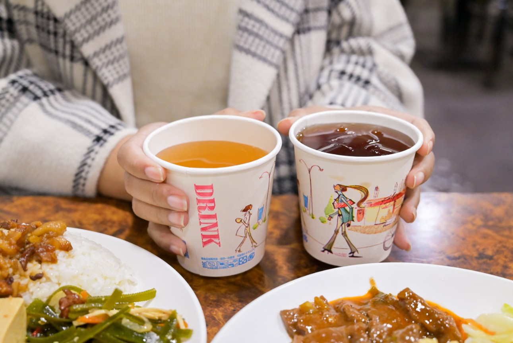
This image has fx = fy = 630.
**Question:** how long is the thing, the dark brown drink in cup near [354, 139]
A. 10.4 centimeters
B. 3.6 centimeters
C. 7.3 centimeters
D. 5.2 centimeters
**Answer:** C

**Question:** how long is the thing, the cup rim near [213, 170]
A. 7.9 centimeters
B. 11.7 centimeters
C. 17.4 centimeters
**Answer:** A

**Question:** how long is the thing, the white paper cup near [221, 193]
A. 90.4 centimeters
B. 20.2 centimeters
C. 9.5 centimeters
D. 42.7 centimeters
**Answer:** C

